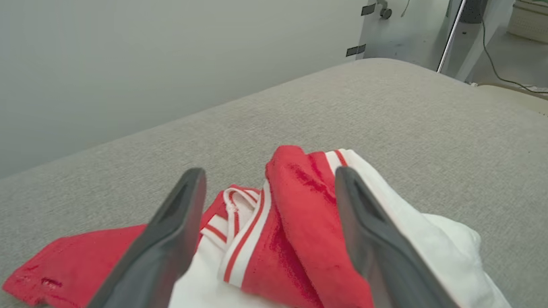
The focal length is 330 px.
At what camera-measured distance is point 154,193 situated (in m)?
0.284

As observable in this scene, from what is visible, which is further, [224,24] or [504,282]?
[224,24]

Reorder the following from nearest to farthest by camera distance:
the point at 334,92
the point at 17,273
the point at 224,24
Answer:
1. the point at 17,273
2. the point at 334,92
3. the point at 224,24

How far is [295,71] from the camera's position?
0.735m

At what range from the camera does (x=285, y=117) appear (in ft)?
1.366

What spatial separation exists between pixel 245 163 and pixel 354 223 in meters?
0.249

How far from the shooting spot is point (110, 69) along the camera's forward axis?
19.66 inches

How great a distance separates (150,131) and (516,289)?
374mm

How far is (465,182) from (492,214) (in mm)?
43

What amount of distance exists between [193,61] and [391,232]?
1.823 ft

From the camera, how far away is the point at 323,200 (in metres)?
0.207

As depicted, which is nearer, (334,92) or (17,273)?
(17,273)

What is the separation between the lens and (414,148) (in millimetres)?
381

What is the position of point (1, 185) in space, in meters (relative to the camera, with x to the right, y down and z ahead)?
(-0.252, 0.030, 0.284)

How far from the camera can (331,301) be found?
0.172 meters

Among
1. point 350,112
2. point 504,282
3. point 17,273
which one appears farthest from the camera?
point 350,112

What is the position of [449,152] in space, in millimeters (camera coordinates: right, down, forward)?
(200, -2, 382)

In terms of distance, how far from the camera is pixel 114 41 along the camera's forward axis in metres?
0.479

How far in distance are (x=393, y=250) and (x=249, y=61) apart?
0.611 meters

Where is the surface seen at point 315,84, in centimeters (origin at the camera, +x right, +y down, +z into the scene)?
(6.3, -10.5, 50.7)

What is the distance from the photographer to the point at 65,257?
0.206 metres

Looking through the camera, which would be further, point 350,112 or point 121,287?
point 350,112
